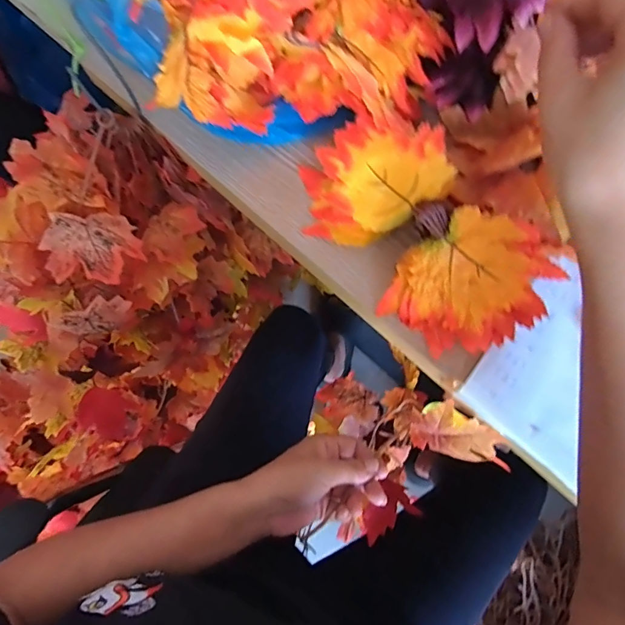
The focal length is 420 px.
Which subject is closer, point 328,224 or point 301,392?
point 328,224

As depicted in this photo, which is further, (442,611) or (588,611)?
(442,611)

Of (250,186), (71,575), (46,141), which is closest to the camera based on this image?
(71,575)

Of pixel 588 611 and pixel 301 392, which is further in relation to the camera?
pixel 301 392

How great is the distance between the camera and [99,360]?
21.35 inches

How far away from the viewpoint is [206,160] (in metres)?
0.429

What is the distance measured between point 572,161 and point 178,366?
0.602m

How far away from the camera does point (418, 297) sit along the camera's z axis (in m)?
0.343

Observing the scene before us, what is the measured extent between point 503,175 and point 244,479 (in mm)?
348

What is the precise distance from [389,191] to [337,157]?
0.184 feet

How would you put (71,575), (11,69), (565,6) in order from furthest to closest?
1. (11,69)
2. (71,575)
3. (565,6)

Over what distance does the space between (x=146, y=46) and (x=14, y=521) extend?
0.477m

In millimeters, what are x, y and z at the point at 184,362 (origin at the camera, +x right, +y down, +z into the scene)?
(-206, 80, 680)

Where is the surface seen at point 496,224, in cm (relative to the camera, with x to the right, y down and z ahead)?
(14.1, -6.8, 32.5)

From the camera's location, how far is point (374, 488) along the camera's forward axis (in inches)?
14.71

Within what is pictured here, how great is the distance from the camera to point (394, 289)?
0.355 meters

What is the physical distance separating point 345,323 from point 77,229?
74.1cm

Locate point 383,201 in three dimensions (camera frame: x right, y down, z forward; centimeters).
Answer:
(5.9, -9.2, 35.1)

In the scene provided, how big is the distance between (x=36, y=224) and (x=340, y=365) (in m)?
0.667

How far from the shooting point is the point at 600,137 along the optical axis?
0.195 metres

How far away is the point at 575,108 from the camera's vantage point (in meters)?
0.202

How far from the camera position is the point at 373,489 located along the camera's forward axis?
37.3 cm

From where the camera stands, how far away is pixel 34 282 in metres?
0.399
